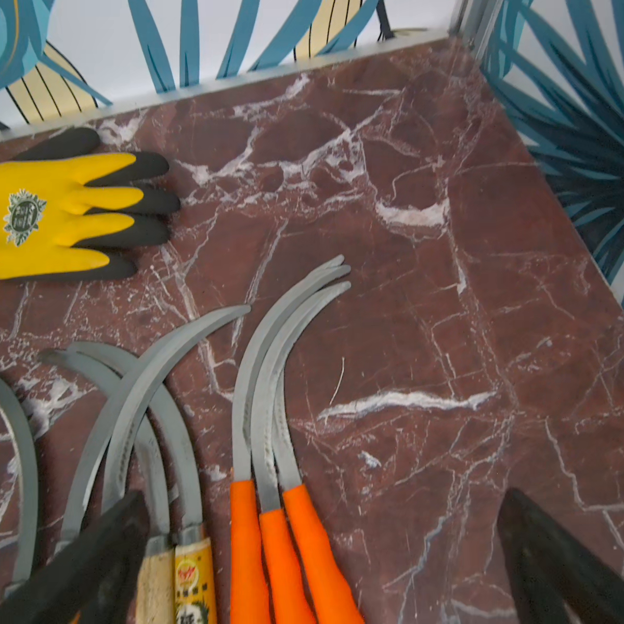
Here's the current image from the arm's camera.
Operator: How far is the orange-handled sickle at 248,601 from me, looking through this camera?
A. 5 inches B. 8 inches C. 3 inches
Robot: B
Operator: Forward gap along the gripper's pointing direction between gripper tips and the orange handle at 335,605?
A. 2 inches B. 3 inches C. 5 inches
Robot: A
Operator: Aligning with the orange-handled sickle at 248,601. Lateral correction? Vertical correction?
A. right by 2 inches, then up by 6 inches B. right by 2 inches, then down by 6 inches C. left by 2 inches, then down by 6 inches D. left by 2 inches, then up by 6 inches
Robot: C
Operator: Determine the lateral and vertical displacement of the end effector required to align it with the orange handle at 335,605 in the gripper frame.
A. right by 0 inches, then up by 6 inches B. right by 0 inches, then down by 6 inches
Robot: B
